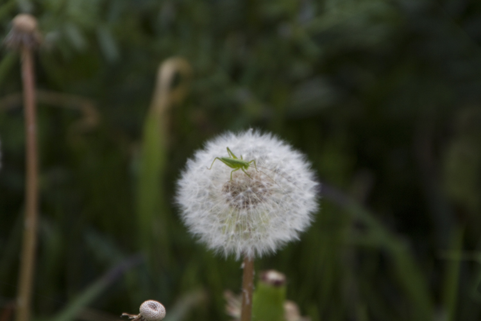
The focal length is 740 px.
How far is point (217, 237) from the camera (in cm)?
22.8
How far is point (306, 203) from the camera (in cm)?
24.0
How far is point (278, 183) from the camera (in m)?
0.243
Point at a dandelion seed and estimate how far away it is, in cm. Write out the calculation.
Location: (247, 196)
Endpoints: (177, 203), (315, 189)
Size in pixels = √((315 − 177)² + (203 − 189)²) = 139 px
Physical size ≈ 4.5 cm
Depth = focal length × physical size / size in pixels = 740 × 4.5 / 139 = 24.0 cm
